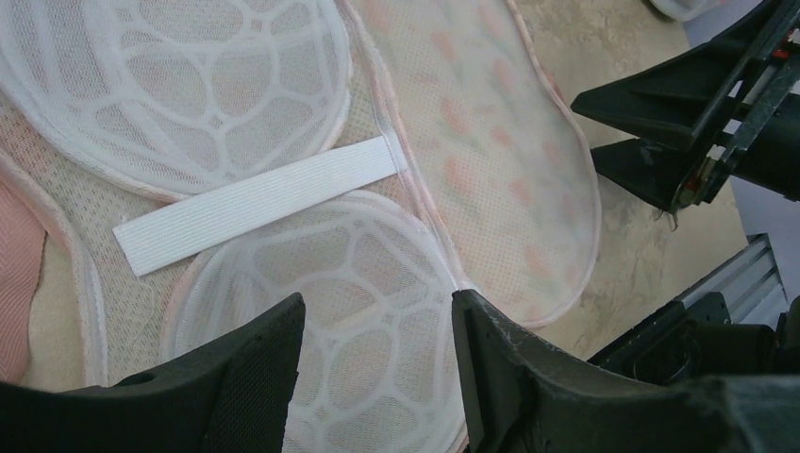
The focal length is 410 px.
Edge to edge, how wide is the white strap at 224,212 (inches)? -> 0.9 in
